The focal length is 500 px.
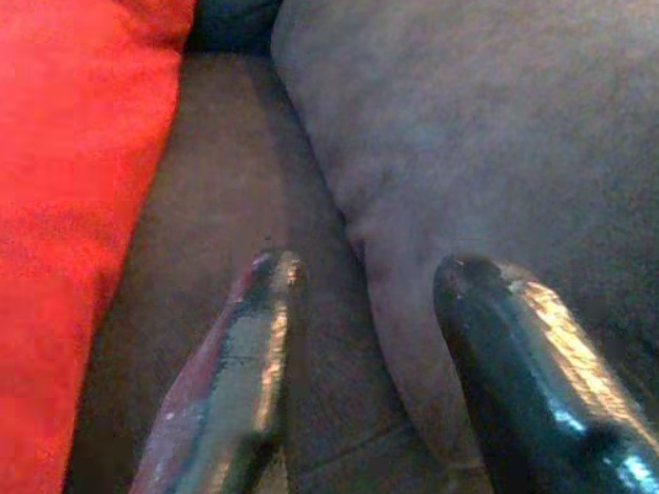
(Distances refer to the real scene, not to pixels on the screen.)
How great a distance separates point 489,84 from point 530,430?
198 mm

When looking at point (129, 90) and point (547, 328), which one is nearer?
point (547, 328)

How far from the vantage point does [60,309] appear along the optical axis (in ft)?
0.582

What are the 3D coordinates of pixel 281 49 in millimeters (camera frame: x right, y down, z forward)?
(-45, -182, 456)

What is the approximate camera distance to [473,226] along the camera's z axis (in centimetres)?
19.5

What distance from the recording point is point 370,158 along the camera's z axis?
27.1cm

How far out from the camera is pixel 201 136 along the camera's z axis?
13.92 inches

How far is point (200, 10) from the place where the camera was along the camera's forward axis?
20.01 inches

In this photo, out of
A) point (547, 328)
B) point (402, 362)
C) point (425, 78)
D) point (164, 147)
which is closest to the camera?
point (547, 328)

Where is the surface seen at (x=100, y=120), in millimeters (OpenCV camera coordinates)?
(-118, -65, 250)

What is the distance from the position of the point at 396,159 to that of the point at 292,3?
12.21 inches

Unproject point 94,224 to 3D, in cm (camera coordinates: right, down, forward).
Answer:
(-10.2, -1.0, 21.0)

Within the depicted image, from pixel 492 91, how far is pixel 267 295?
0.188 meters

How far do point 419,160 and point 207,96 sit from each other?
0.244m

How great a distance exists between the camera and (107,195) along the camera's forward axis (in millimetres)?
225

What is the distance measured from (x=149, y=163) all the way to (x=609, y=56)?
229 millimetres

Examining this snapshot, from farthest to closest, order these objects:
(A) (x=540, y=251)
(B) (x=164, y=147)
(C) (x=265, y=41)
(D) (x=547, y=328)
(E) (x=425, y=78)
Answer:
(C) (x=265, y=41), (B) (x=164, y=147), (E) (x=425, y=78), (A) (x=540, y=251), (D) (x=547, y=328)

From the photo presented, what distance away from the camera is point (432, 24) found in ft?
0.961

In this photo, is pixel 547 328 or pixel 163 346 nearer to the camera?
pixel 547 328

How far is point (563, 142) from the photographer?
18.7cm

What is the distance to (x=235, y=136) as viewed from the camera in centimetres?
35.9

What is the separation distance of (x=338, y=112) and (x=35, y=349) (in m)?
0.226
